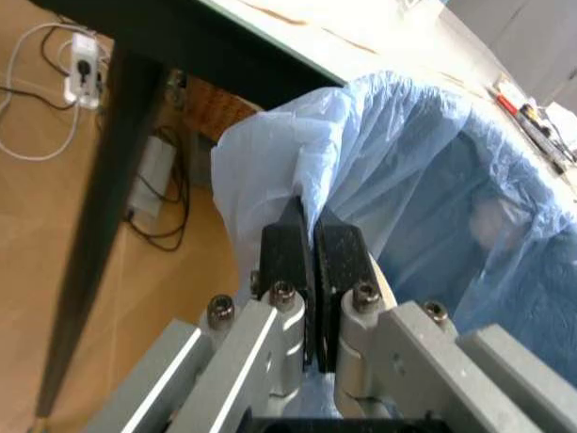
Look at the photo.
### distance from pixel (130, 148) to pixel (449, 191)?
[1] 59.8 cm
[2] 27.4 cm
2

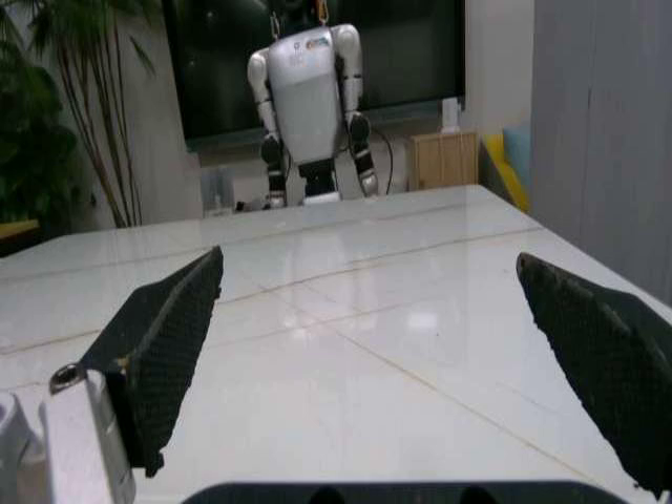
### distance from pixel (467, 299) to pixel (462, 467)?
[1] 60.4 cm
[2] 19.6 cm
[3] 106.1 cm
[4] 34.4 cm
2

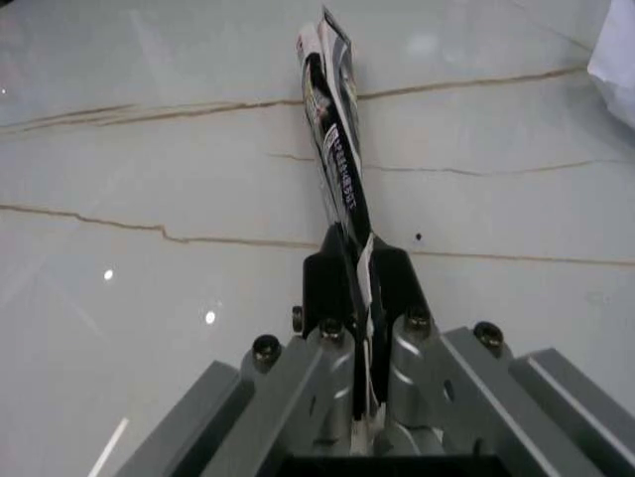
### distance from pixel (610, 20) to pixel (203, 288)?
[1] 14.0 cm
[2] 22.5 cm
2

